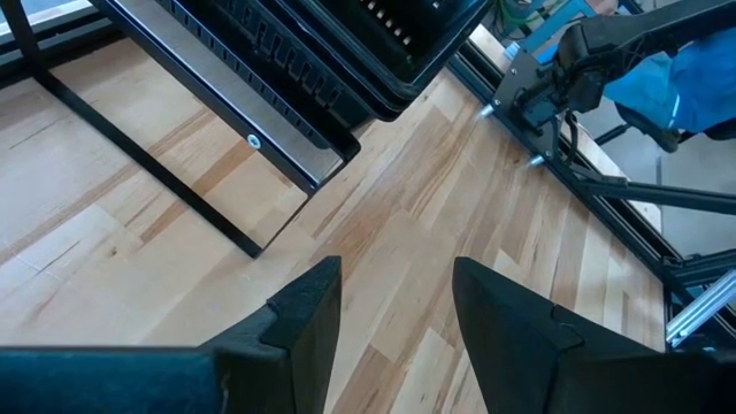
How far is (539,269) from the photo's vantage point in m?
0.466

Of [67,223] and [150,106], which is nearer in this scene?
[67,223]

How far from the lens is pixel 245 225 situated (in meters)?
0.299

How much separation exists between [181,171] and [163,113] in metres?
0.055

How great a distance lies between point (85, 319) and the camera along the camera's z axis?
22.6 centimetres

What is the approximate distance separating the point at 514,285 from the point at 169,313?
24.1 centimetres

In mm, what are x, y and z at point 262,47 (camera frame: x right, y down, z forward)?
(-40, -60, 136)

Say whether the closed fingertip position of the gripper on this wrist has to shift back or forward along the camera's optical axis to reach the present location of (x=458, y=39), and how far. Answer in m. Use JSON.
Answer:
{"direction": "forward", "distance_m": 0.048}

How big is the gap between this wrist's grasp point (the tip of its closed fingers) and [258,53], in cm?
9.8

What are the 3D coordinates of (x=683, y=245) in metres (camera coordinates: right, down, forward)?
(0.534, 0.060, 0.628)

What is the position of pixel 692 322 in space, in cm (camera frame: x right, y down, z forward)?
(47.9, 16.7, 54.8)

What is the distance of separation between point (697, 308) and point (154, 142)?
73.4 cm

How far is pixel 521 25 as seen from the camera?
2.397m

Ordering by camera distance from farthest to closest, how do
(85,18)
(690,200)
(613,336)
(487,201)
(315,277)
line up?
(690,200)
(487,201)
(85,18)
(315,277)
(613,336)

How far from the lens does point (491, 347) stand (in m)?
0.081

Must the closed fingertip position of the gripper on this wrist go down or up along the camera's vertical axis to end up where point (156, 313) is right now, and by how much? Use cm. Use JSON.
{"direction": "down", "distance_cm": 4.9}

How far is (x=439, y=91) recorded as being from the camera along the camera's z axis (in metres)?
0.512

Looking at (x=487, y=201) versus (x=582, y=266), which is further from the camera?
(x=582, y=266)

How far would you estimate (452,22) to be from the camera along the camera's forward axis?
19.2cm

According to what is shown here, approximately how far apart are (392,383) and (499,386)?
10.01 inches

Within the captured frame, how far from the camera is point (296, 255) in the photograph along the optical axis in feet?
1.020

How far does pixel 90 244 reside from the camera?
242mm

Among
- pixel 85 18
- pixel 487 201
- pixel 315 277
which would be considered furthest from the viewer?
pixel 487 201

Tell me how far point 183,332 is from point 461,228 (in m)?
0.296

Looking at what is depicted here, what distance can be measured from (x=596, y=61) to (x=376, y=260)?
0.369m

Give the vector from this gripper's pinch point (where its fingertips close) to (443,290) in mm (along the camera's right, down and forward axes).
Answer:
(63, 62, 266)

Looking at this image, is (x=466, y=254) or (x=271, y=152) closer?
(x=271, y=152)
